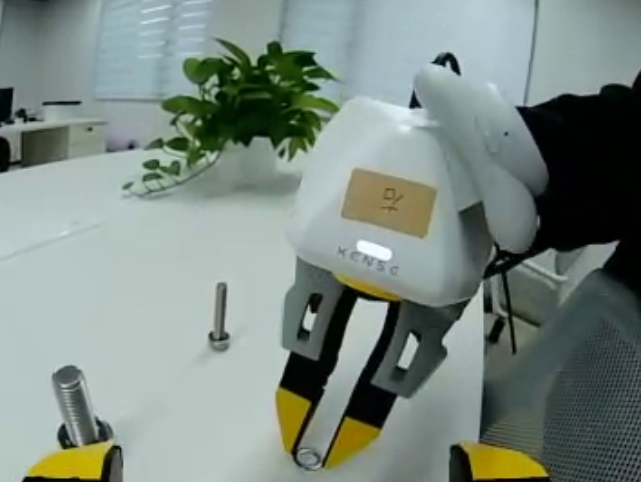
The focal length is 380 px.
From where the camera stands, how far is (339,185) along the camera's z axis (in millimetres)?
110

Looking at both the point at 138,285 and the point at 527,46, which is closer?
the point at 138,285

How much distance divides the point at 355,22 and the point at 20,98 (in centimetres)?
439.7

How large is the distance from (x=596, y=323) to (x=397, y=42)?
2.577 metres

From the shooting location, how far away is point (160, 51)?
3162mm

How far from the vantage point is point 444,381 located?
332mm

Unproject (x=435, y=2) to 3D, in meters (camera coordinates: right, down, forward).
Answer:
(0.822, -1.640, 2.190)

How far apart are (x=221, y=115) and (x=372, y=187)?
0.744 meters

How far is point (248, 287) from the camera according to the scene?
43.5 centimetres

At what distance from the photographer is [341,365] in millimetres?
328

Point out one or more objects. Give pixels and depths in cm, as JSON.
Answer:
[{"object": "small bolt", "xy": [220, 316], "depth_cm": 30.6}]

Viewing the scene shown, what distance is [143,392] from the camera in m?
0.245

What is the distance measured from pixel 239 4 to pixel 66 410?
132.65 inches

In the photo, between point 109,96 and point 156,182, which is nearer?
point 156,182

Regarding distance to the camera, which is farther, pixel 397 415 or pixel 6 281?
pixel 6 281

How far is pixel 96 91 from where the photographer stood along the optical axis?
140.76 inches

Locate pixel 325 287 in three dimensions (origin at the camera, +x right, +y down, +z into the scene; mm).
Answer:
(2, 22, 180)

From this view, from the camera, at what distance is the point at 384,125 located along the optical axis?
11.1cm
